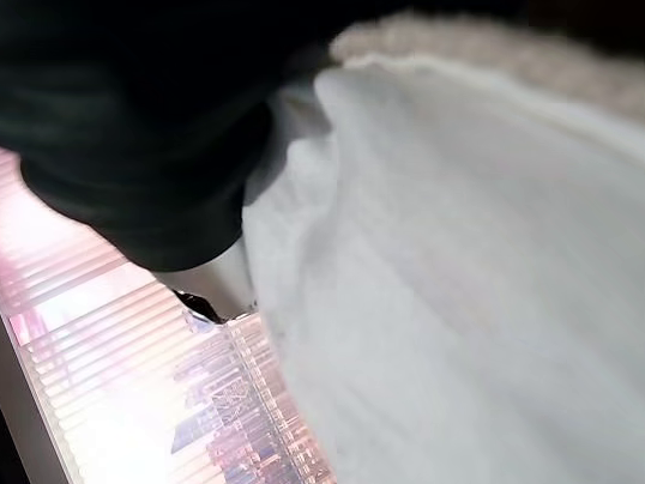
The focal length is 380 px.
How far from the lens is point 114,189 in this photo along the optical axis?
7.8 centimetres

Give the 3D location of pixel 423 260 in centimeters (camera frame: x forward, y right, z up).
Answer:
(8.5, 2.3, -0.4)

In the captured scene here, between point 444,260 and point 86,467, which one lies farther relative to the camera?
point 86,467

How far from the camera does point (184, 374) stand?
1327mm

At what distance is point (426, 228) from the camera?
8.4cm

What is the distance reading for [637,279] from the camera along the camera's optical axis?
0.241 feet

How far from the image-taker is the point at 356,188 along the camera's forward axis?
3.32 inches

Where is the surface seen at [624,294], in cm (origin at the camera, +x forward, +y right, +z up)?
(7.4, 5.8, -1.0)

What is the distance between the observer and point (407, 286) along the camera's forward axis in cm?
8.7

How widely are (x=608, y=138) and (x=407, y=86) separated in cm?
4.7

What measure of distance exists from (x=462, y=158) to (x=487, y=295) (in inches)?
1.16

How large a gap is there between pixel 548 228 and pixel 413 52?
0.045 metres

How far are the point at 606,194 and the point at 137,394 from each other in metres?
1.502

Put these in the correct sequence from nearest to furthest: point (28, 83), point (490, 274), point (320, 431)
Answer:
1. point (28, 83)
2. point (490, 274)
3. point (320, 431)

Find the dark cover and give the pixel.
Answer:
(121, 119)

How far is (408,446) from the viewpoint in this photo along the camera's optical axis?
0.302ft

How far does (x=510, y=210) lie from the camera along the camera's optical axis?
0.080 meters

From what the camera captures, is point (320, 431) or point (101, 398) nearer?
point (320, 431)
